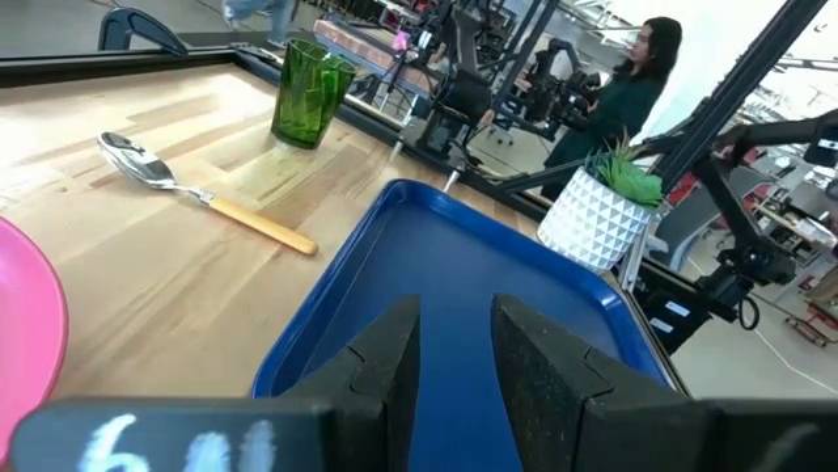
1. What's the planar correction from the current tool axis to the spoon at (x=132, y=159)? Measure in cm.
left: 24.4 and up: 0.1
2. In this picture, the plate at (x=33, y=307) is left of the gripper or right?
left
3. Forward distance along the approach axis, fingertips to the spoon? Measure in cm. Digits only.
24.2
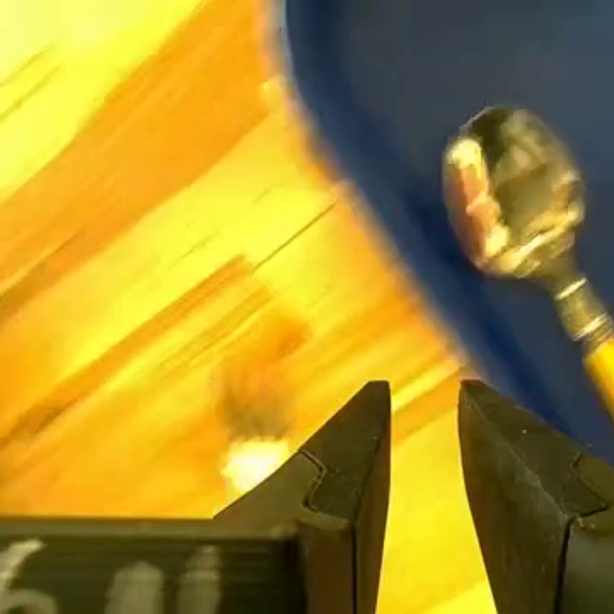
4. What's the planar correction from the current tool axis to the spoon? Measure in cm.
right: 3.7 and up: 2.5
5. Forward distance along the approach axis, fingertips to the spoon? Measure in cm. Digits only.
9.8
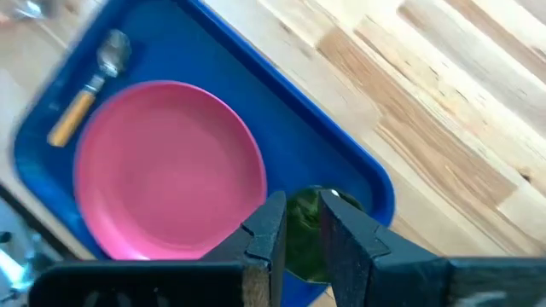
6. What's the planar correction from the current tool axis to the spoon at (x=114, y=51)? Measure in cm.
left: 22.9 and up: 5.6
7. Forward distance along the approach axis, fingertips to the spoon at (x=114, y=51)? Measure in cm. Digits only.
29.3
